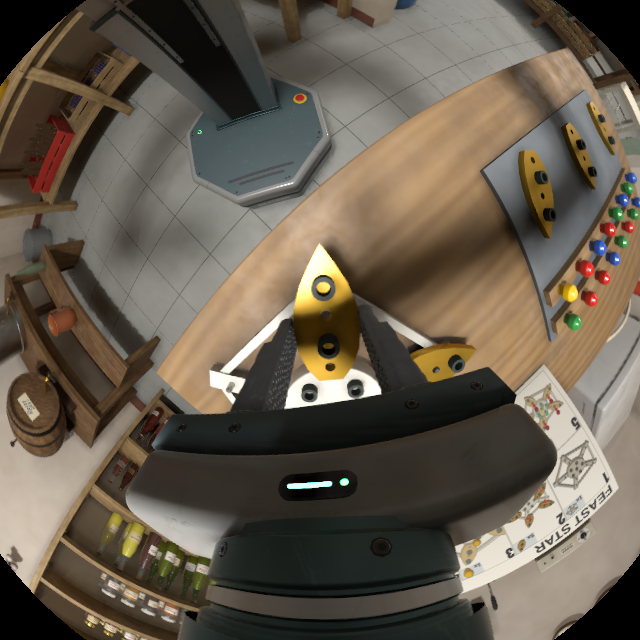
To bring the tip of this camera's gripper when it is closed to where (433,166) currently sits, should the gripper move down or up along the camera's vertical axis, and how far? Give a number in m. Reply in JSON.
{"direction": "up", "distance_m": 0.170}

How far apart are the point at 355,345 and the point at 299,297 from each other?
63 mm

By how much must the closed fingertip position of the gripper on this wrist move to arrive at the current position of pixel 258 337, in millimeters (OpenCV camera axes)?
(-73, 15, 47)

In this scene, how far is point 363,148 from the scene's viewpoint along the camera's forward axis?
2.912 ft

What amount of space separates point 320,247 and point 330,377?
114 millimetres

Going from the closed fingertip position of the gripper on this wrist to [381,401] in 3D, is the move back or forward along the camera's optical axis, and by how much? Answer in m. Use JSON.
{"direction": "back", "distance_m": 0.136}

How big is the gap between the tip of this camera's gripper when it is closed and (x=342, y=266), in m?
0.07

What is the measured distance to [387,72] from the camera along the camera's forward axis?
0.71 m

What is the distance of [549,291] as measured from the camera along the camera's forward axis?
8.78 inches

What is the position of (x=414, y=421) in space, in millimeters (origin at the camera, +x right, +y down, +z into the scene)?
(27, 29, 61)

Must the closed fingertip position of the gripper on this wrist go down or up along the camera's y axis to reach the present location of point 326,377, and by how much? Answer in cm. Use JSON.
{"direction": "down", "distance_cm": 4.8}

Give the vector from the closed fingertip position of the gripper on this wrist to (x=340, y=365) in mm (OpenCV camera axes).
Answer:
(12, 36, 0)

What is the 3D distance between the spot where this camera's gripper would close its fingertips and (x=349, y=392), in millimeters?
87

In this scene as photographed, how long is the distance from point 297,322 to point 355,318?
47 millimetres

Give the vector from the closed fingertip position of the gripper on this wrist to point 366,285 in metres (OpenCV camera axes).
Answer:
(0.044, -0.041, 0.042)

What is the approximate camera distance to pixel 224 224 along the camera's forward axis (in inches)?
40.12

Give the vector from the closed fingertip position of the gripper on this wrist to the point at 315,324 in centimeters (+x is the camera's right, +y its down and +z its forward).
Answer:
(-0.9, 0.0, -1.3)

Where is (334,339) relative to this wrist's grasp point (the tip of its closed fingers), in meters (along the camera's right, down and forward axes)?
(0.006, 0.012, -0.019)

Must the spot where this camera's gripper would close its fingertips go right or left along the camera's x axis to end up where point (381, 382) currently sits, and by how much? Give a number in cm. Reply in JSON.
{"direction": "right", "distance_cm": 2.6}

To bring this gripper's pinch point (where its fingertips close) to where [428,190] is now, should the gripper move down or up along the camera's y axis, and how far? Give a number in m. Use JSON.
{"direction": "up", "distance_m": 0.143}
